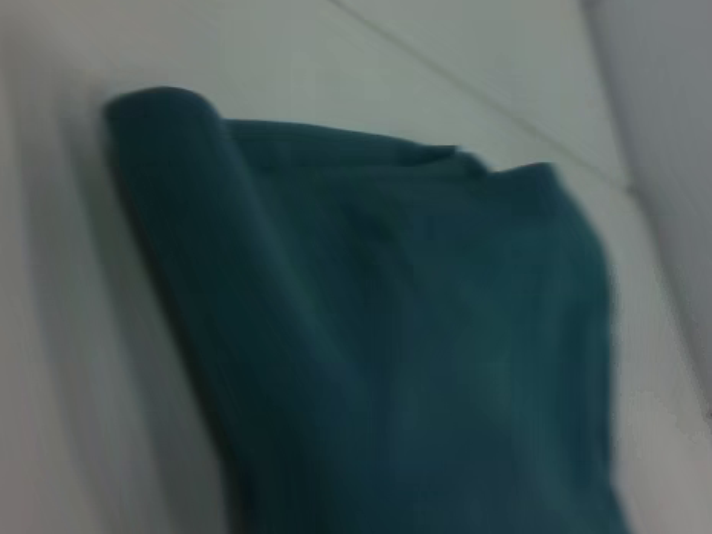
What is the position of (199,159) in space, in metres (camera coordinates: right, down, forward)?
(-0.044, -0.030, 0.261)

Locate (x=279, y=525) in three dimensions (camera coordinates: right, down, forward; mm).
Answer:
(-21, 72, 261)

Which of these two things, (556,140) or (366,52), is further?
(556,140)

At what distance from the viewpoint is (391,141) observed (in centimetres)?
42.9

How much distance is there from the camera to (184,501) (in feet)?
0.849

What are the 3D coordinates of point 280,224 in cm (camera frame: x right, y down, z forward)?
(-2.5, -1.4, 31.1)

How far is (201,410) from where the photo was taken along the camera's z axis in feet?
0.904

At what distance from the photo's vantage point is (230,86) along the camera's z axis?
342mm

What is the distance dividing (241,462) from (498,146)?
0.341 meters

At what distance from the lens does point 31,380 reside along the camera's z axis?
0.747 ft

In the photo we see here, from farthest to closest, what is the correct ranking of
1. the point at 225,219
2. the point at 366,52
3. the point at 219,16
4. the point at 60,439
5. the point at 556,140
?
the point at 556,140 > the point at 366,52 > the point at 219,16 > the point at 225,219 > the point at 60,439

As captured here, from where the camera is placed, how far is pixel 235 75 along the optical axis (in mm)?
346

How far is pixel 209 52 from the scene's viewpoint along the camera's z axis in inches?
13.24

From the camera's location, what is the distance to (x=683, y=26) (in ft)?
2.665

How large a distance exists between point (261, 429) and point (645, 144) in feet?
2.091

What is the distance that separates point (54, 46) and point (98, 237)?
0.060 m

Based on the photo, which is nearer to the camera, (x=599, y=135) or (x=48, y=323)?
(x=48, y=323)

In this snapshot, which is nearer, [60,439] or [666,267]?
[60,439]

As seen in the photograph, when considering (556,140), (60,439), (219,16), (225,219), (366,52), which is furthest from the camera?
(556,140)

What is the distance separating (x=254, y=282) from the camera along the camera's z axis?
26.0 cm

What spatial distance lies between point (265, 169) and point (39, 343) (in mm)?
120

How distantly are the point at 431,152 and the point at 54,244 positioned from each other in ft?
0.756

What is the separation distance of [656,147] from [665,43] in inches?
3.62
